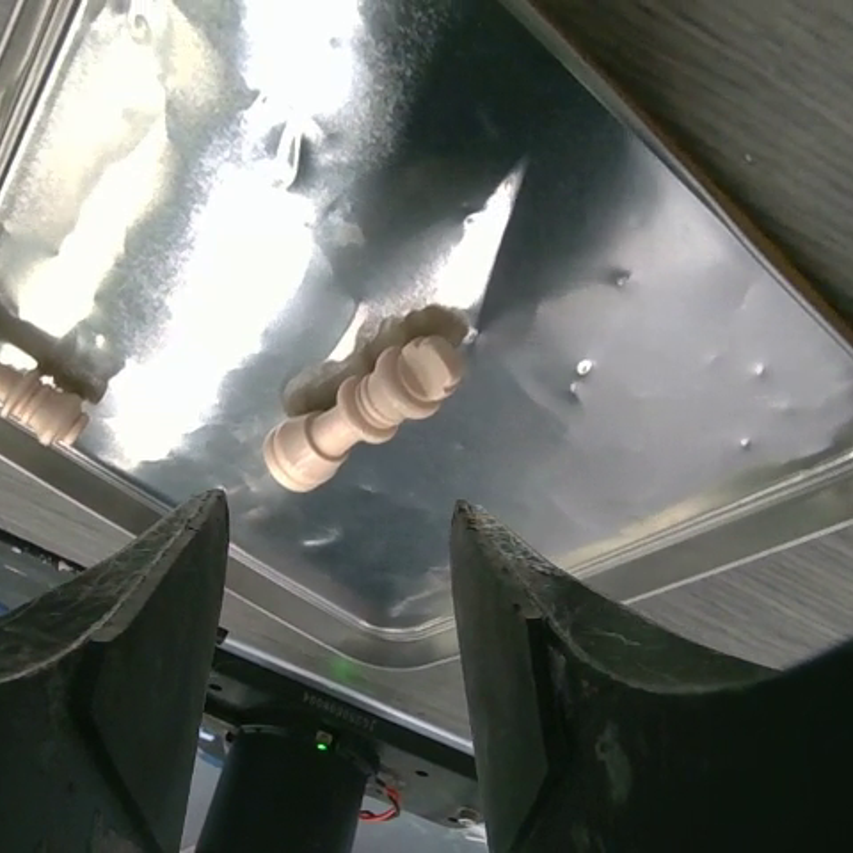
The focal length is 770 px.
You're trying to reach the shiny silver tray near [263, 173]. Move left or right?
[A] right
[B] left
B
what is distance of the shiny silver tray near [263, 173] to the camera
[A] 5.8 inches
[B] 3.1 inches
A
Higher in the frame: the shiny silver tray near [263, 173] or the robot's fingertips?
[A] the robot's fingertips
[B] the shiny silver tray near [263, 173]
B
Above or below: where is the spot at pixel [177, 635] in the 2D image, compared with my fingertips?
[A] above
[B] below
B
